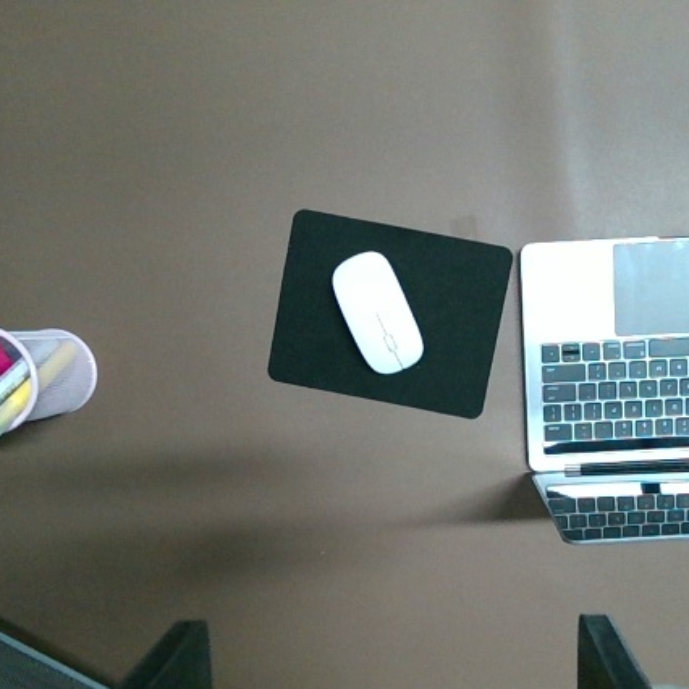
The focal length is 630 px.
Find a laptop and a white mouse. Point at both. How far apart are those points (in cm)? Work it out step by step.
Laptop: at (688, 359), depth ~ 57.8 cm
White mouse: at (372, 303), depth ~ 56.3 cm
Offset across the image ~ 29.4 cm
Depth offset = 57.8 - 56.3 = 1.5 cm
Straight-line distance = sqrt(offset across the image**2 + depth offset**2) = sqrt(29.4**2 + 1.5**2) = 29.4 cm
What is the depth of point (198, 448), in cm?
60.4
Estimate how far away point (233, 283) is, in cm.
58.7
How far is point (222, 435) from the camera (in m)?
0.602
